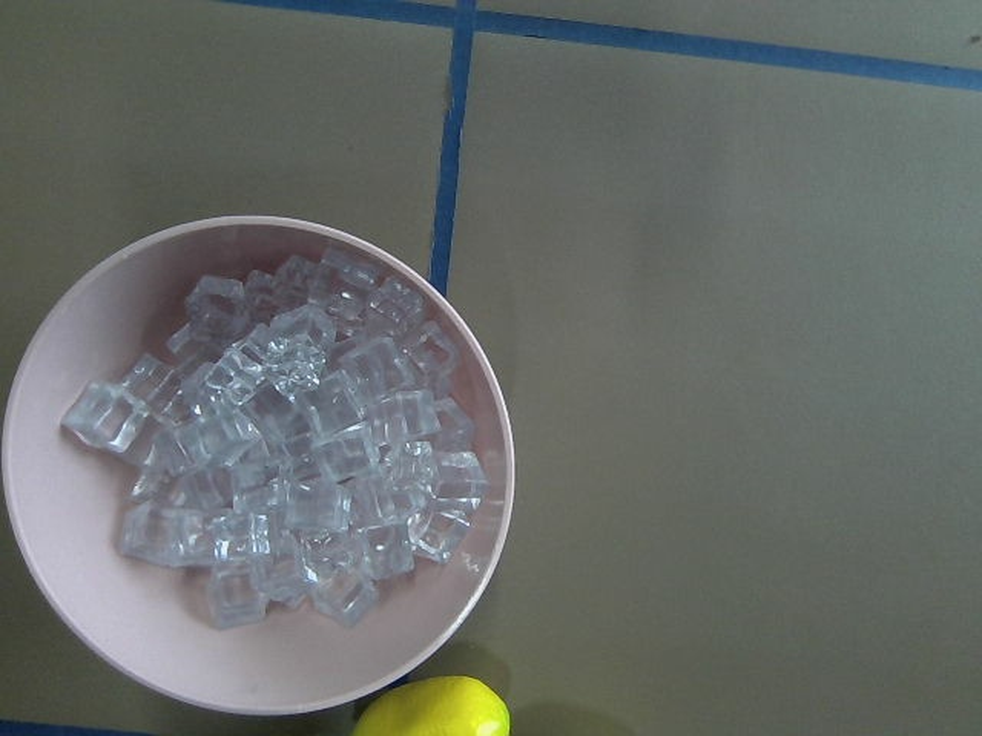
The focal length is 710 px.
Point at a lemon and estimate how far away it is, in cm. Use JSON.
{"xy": [438, 706], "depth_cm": 35.5}
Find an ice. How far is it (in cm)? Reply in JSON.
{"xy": [237, 604], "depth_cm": 33.4}
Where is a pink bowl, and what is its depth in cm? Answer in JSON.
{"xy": [295, 663], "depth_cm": 31.8}
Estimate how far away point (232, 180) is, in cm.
36.2
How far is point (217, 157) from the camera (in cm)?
36.1
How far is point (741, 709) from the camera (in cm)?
39.3
